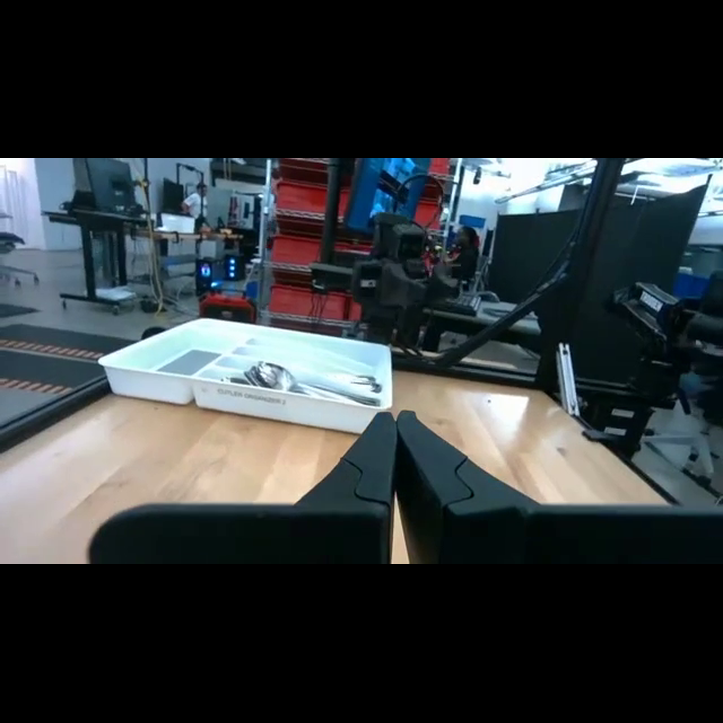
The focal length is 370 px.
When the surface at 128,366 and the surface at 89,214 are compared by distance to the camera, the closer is the surface at 128,366.
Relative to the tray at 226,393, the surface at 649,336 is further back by 28.0cm.
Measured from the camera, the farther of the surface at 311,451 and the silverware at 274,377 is the silverware at 274,377.
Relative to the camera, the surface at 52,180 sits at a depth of 412.0cm.
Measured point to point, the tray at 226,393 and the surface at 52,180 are 540.5cm apart.
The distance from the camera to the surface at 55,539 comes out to 27.3cm.
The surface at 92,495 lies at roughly 31.7cm from the camera.
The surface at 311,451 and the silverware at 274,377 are 12.3cm apart.
